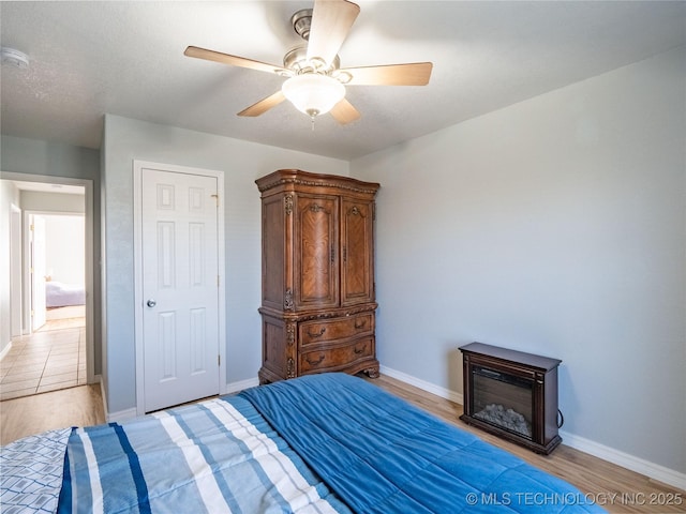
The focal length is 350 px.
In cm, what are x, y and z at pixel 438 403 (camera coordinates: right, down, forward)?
(85, 130, 306)

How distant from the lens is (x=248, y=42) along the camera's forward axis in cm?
183

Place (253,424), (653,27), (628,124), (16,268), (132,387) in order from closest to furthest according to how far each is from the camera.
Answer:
(253,424), (653,27), (628,124), (132,387), (16,268)

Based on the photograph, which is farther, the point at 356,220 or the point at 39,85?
the point at 356,220

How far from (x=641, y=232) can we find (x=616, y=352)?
29.8 inches

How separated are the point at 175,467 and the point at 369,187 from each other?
3026mm

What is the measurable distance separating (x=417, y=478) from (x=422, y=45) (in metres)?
2.02

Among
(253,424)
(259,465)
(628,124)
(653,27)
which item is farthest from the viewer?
(628,124)

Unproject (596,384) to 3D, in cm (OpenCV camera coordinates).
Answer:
(165, 84, 225)

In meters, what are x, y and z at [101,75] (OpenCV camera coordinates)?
(-1.50, -1.13, 2.15)

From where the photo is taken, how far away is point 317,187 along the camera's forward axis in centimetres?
330

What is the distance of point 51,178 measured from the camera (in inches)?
133

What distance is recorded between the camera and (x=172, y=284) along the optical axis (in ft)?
10.0

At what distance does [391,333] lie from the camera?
12.2ft

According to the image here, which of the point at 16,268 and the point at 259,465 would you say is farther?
the point at 16,268

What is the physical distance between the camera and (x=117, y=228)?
2789mm

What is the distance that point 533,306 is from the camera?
2559 mm

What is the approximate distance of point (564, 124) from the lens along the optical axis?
2.38 metres

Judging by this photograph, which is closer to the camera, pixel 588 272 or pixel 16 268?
pixel 588 272

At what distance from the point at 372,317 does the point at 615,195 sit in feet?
7.73

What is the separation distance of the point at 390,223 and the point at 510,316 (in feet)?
5.05

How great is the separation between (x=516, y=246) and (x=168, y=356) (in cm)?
304

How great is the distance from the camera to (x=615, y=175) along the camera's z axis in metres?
2.17
